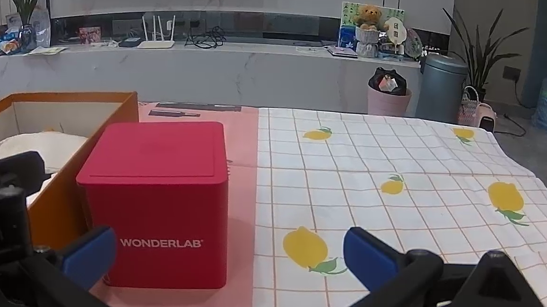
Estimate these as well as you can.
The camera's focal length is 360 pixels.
### Edge to edge, how wide is the red box?
10.8 cm

